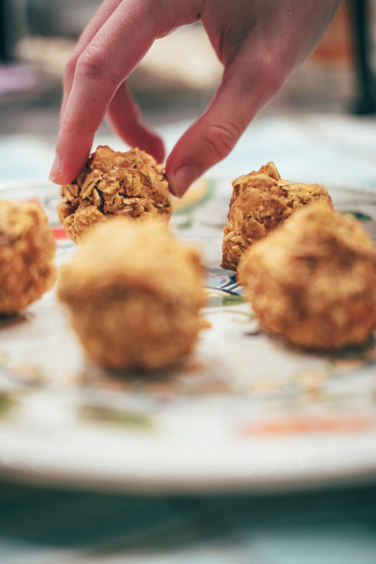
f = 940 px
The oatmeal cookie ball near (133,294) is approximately forty-one millimetres in width.
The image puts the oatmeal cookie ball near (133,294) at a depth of two hundred forty-eight millimetres.
